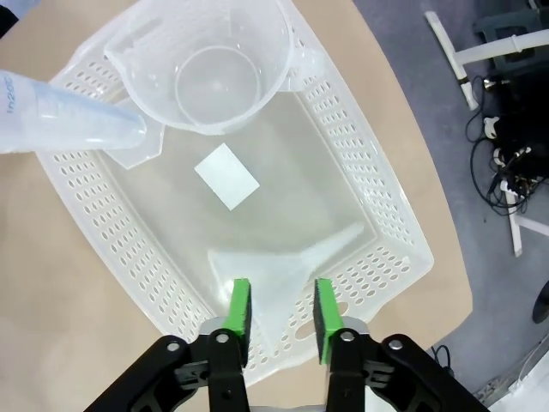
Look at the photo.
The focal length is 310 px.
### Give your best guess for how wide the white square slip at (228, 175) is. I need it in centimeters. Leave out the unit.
3.4

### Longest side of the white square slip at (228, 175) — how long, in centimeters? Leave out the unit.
5.1

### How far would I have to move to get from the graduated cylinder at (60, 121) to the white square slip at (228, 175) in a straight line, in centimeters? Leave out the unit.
16.9

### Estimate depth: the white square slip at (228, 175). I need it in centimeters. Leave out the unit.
27.2

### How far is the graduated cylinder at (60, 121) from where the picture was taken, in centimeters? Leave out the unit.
11.2

